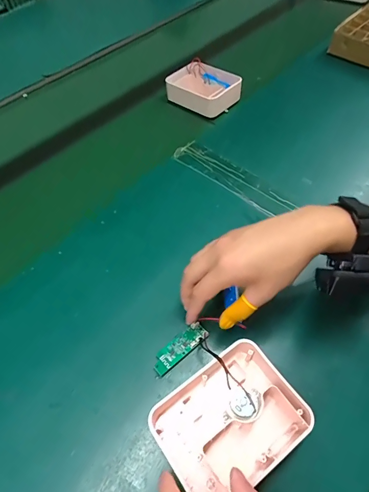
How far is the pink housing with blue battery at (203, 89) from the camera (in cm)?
64.9
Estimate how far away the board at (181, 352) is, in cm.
36.7
